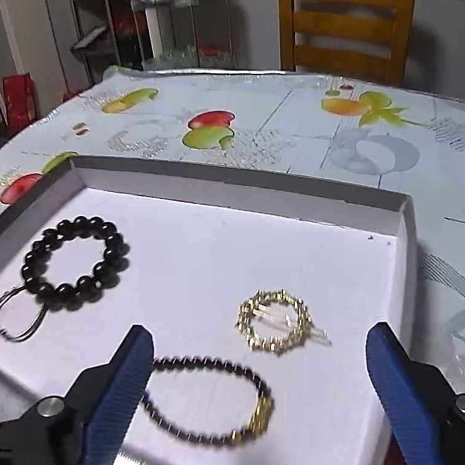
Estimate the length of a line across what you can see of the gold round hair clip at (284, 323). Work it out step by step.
True size ≈ 3.9 cm
Endpoints: (250, 348), (307, 308)
Size in pixels = √((307 - 250)² + (348 - 308)²) = 70 px
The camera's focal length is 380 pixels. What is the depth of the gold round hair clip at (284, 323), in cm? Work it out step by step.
Depth = focal length · true size / size in pixels = 380 · 3.9 / 70 = 21.2 cm
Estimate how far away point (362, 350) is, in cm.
19.1
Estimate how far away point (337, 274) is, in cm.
23.1
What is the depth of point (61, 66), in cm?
208.2
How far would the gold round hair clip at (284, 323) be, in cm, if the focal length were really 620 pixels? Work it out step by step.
Depth = focal length · true size / size in pixels = 620 · 3.9 / 70 = 34.5 cm
